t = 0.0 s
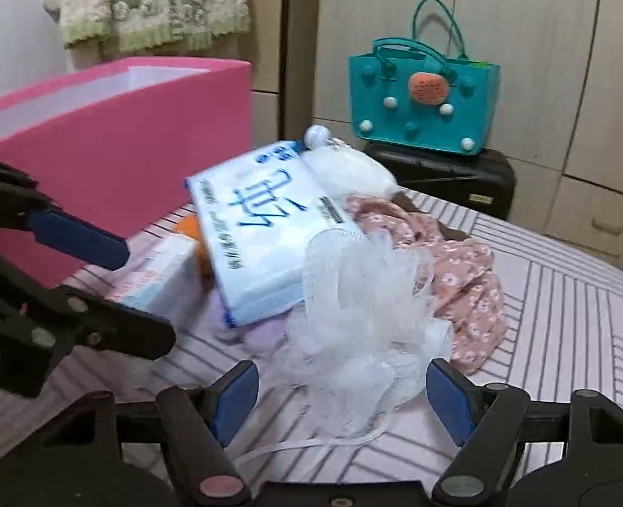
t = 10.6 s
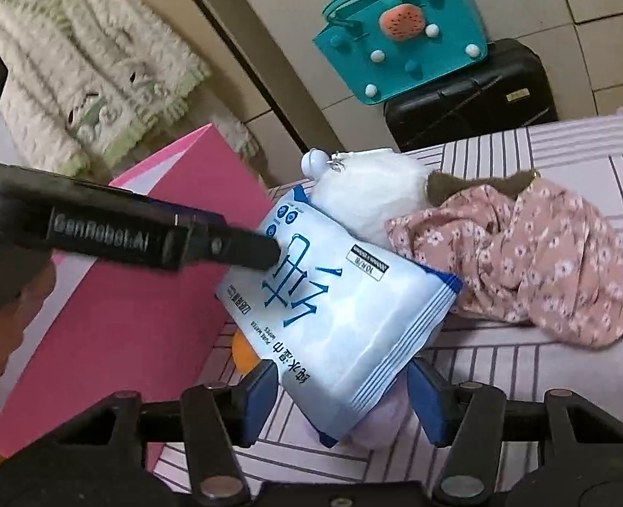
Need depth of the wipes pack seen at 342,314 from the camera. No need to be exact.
The depth is 16 cm.
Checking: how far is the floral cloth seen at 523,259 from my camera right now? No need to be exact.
Somewhere near 14 cm.
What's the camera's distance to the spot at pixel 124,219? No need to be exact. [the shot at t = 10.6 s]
Its depth is about 13 cm.
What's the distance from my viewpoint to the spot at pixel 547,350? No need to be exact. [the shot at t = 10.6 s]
Approximately 15 cm.
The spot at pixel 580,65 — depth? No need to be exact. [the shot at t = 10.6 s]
76 cm.
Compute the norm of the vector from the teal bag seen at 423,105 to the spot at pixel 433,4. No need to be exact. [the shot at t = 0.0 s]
I get 30 cm.
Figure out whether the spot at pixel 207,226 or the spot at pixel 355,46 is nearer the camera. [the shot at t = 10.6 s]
Closer: the spot at pixel 207,226
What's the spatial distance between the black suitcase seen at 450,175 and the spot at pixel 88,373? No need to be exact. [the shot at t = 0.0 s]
About 79 cm, straight-line.
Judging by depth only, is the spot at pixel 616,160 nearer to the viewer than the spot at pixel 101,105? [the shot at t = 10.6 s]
Yes
